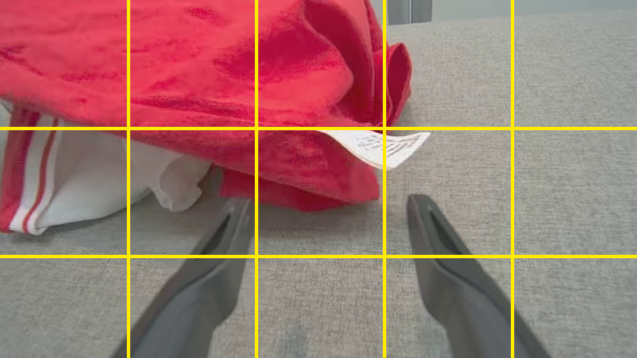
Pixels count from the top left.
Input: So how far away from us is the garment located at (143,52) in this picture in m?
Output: about 0.149 meters
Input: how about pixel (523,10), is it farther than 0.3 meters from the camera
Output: yes
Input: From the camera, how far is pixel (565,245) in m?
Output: about 0.148 meters
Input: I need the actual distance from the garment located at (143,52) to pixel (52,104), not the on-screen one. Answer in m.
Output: about 0.038 meters
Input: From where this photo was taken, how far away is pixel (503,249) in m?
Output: about 0.151 meters
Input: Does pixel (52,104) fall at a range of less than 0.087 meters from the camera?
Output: no
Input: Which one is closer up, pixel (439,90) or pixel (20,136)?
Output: pixel (20,136)
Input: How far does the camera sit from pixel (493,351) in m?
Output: about 0.064 meters
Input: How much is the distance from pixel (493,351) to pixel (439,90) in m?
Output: about 0.200 meters
